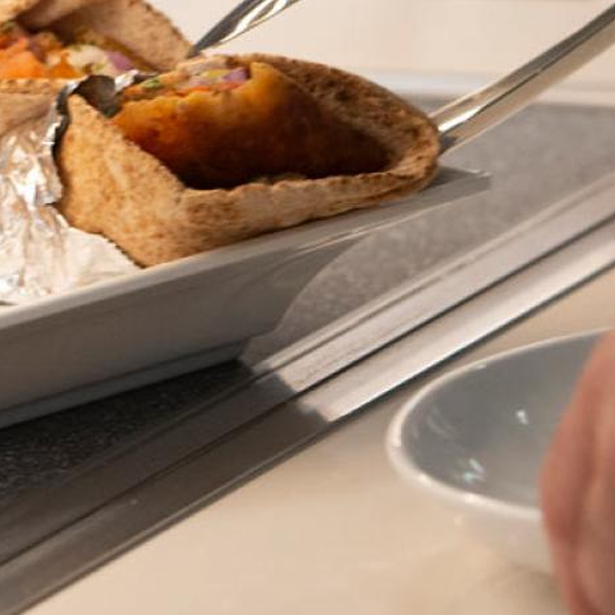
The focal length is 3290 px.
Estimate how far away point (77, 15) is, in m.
1.180
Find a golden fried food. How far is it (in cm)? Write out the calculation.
Pixel: (242, 126)
Edge pixels: (122, 106), (384, 150)
Size in pixels = sqrt((384 - 122)^2 + (150 - 106)^2) = 266 px
True size ≈ 8.4 cm
Depth = focal length * true size / size in pixels = 3290 * 8.4 / 266 = 103.9 cm
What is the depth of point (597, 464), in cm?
84.2
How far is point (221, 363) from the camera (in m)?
1.092
